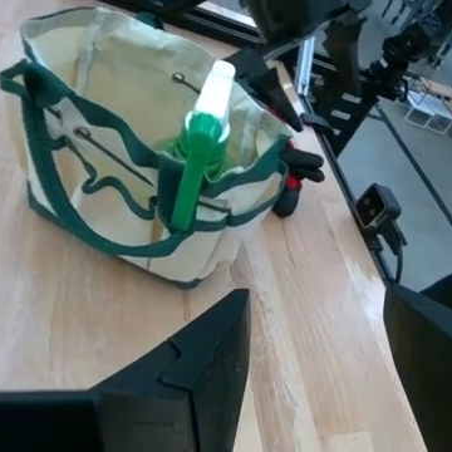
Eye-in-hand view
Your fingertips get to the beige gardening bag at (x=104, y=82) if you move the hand 15.6 cm left, 5.6 cm up and 26.5 cm forward.
